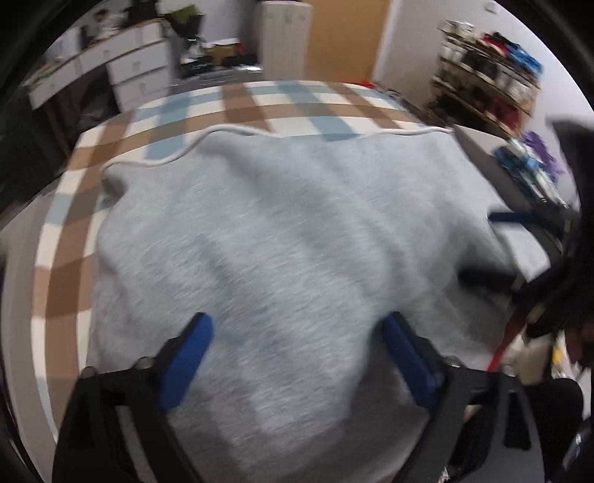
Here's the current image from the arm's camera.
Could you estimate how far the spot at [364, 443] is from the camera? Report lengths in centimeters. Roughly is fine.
Around 9 cm.
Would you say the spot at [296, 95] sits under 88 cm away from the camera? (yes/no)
yes
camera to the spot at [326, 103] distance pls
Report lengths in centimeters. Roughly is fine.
I'd say 35 cm.
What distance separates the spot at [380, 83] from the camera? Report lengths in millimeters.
Approximately 1463 mm.
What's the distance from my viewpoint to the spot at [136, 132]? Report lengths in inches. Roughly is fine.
It's about 10 in away.
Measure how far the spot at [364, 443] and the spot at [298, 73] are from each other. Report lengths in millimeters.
roughly 1497 mm
